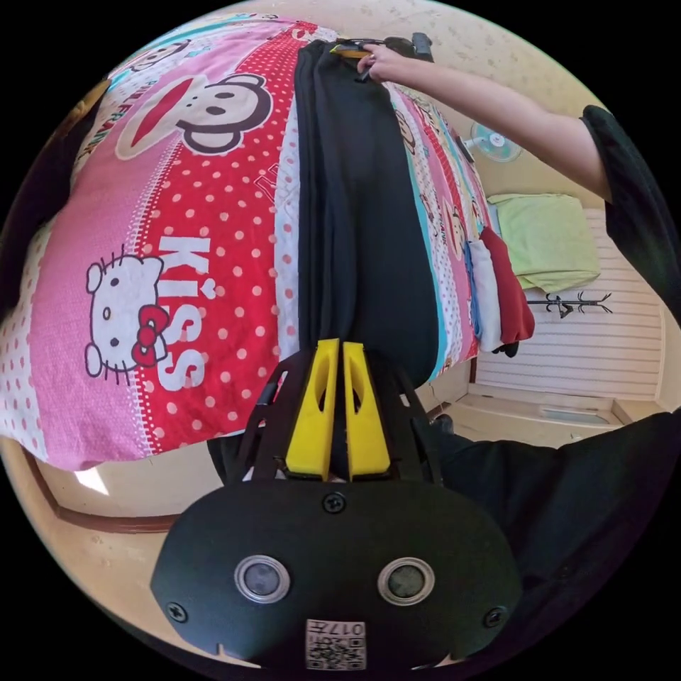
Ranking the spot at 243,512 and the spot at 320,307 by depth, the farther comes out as the spot at 320,307.
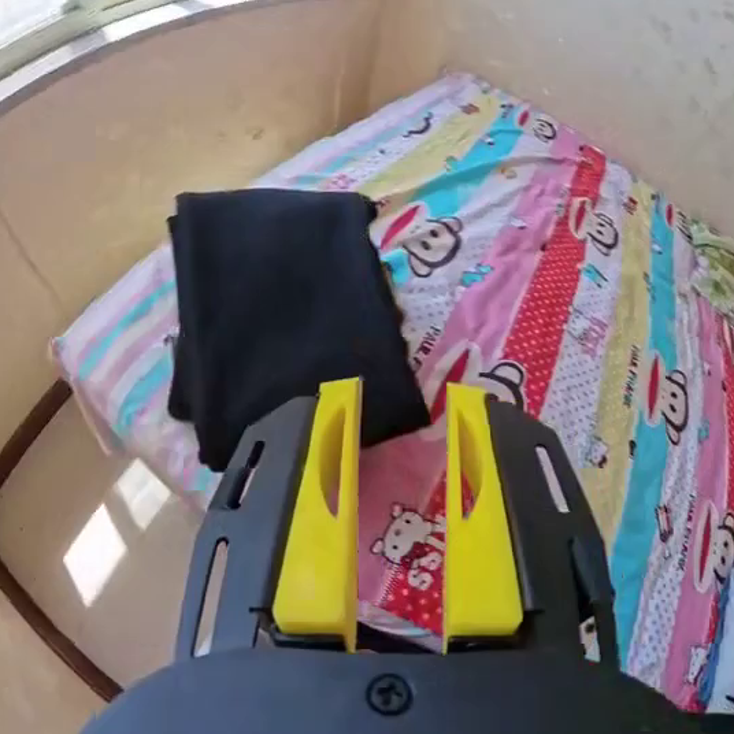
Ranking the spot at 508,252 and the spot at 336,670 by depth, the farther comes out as the spot at 508,252.
